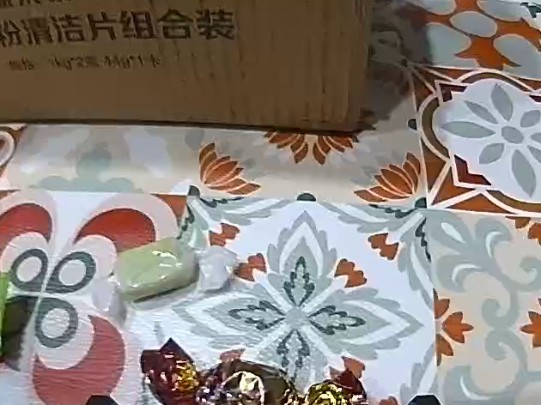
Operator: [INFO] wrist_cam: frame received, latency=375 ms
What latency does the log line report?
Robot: The log line reports a latency of 375 ms.
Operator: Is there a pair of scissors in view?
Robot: No, there isn't.
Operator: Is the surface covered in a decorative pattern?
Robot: Yes, the surface has a floral, tile-like pattern.
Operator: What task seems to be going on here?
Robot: The gripper seems to be picking up or sorting wrapped candies from the patterned surface.
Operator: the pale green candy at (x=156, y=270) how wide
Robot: 19 millimetres
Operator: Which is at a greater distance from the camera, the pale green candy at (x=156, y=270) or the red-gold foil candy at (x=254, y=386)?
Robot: the pale green candy
